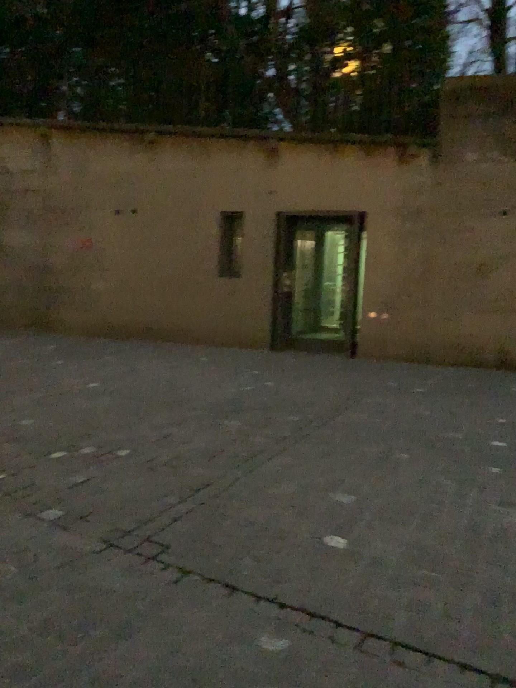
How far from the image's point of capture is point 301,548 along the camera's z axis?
8.34 feet

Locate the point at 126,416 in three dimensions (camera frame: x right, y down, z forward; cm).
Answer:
(-102, 62, 447)

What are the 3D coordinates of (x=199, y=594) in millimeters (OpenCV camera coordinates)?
(-218, 969, 2158)

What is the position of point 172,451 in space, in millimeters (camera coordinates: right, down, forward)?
(-551, 747, 3723)

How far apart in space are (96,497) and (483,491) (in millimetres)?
2115

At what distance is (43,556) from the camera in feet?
7.75

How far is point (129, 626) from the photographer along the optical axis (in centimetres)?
193

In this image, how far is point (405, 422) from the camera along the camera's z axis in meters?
4.43

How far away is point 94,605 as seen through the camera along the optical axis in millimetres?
2037

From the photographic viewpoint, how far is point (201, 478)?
3.30 m

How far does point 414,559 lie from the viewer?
247cm

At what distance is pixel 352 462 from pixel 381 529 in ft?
2.87

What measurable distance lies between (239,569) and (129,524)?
2.09 ft

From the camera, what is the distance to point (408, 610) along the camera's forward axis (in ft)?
6.95

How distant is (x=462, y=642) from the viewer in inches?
77.2

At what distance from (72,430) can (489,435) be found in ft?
9.88

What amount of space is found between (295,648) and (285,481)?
1.41 meters
